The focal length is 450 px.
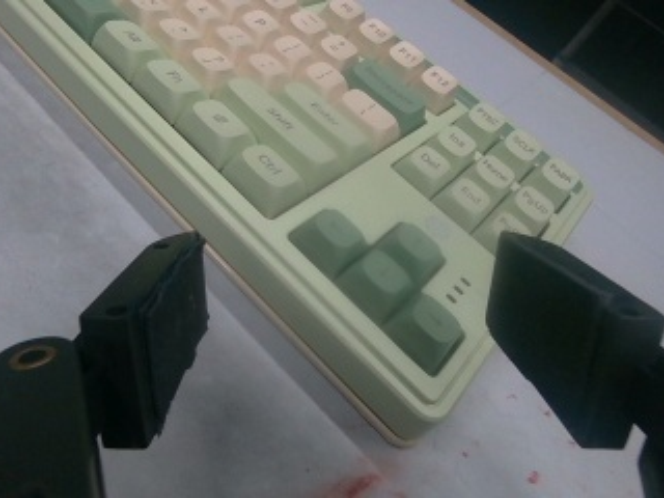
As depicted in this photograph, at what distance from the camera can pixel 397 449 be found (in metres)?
0.13

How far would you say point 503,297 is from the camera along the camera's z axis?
0.09m

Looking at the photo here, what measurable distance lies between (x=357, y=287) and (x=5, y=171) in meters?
0.11

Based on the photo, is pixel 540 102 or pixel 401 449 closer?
pixel 401 449

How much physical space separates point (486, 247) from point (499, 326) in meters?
0.07

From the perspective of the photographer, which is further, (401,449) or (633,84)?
(633,84)

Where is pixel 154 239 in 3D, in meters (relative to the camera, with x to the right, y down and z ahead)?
(-0.056, -0.003, 0.139)

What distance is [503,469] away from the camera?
0.459 feet

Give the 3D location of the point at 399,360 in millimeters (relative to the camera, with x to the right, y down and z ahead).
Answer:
(18, 30, 123)

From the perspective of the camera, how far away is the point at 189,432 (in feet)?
0.36

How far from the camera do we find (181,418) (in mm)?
112

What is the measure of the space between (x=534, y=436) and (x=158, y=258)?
13.6 cm

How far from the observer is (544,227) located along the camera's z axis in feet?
0.57

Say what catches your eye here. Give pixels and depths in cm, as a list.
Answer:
- arrow keys (382, 281): 12.7 cm

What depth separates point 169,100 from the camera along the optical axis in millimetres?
142

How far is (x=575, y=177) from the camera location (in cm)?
18.9

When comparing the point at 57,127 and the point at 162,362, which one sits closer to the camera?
the point at 162,362
